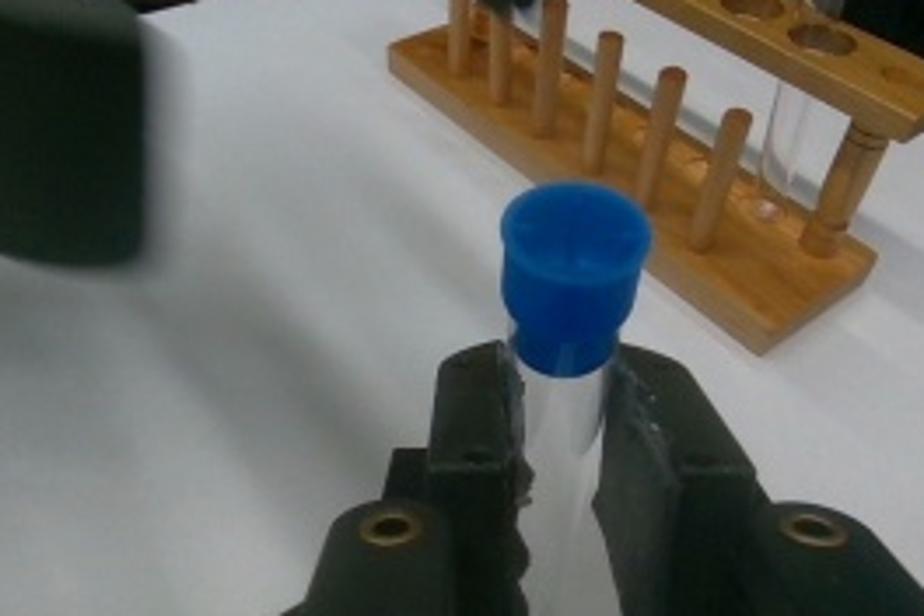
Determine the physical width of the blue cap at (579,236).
1.2 cm
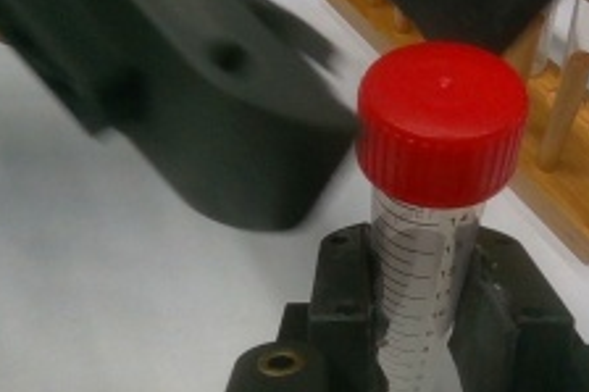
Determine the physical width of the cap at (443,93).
1.6 cm
